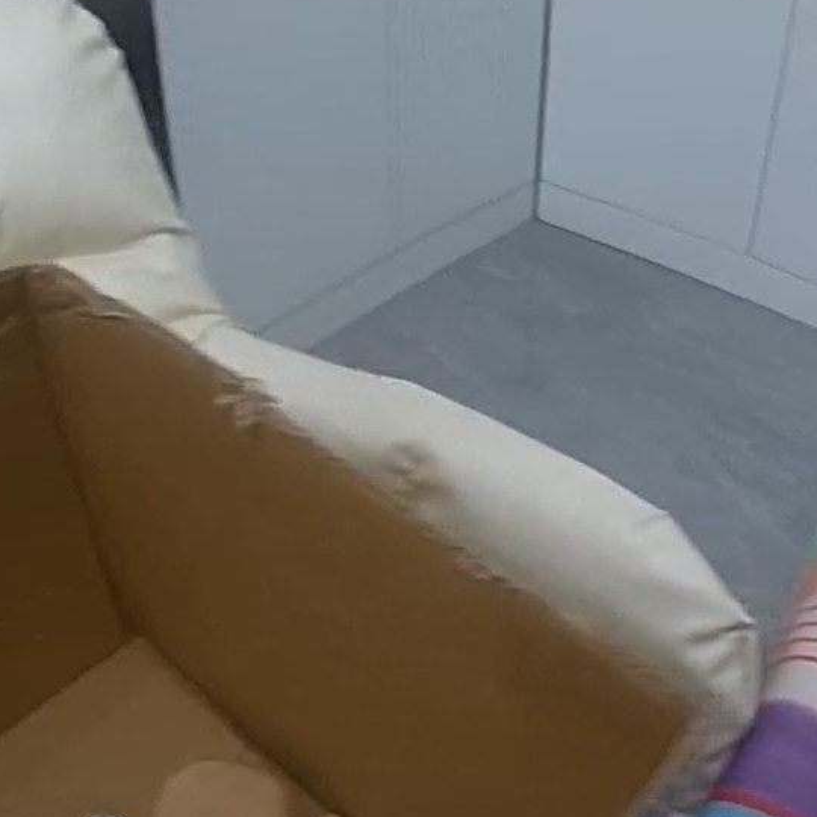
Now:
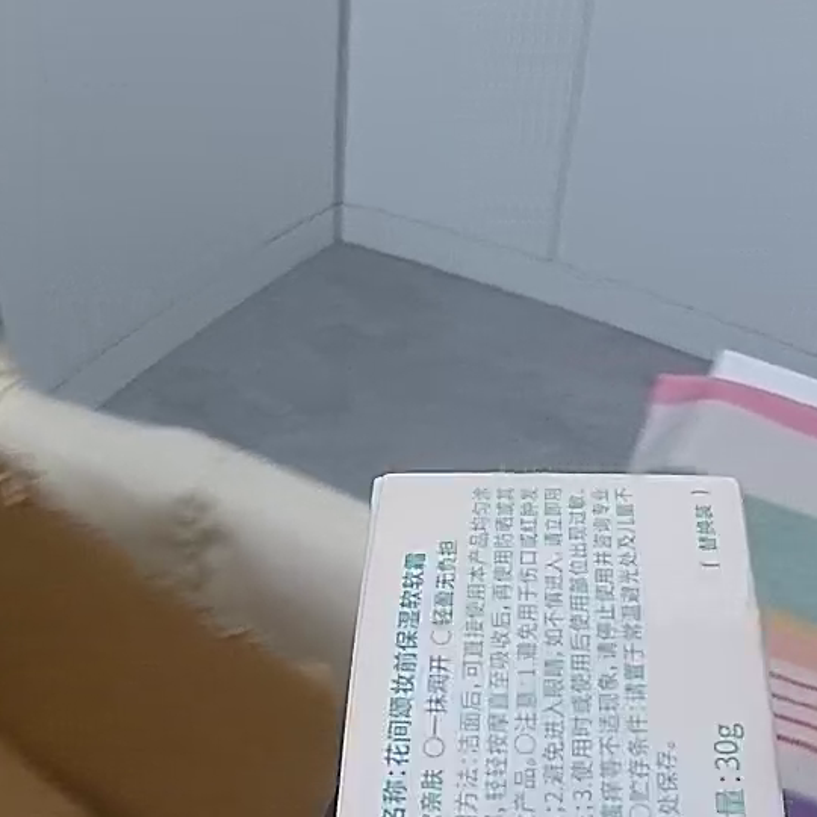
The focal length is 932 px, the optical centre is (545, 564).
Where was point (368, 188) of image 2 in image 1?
[567, 168]
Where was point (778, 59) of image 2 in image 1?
out of view
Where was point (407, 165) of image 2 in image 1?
[610, 149]
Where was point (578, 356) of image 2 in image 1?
[774, 353]
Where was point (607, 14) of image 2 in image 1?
[816, 10]
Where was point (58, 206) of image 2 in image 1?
[258, 163]
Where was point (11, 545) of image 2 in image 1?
[232, 471]
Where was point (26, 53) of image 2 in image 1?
[231, 9]
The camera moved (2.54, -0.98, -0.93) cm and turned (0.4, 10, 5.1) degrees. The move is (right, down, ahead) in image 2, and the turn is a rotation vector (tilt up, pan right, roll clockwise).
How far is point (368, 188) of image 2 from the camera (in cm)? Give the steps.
Same point in image 1: (567, 168)
Lens distortion: too large to triangulate
Depth by eye: about 154.9 cm
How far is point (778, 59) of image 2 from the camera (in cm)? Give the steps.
Same point in image 1: out of view, so can't triangulate
Depth by eye: about 112.3 cm
